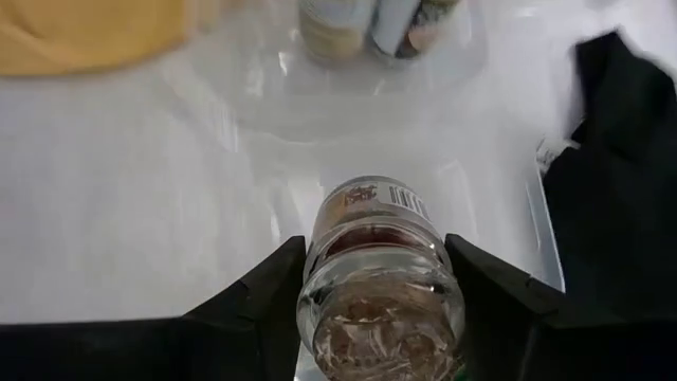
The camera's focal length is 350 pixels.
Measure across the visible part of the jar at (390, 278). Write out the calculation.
Physical span: about 3.7 cm
Opposite edges: (304, 278), (454, 278)
Span in the image = 454 - 304 = 150 px
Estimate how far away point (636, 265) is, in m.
0.263
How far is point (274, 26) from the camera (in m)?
0.307
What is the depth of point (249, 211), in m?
0.277
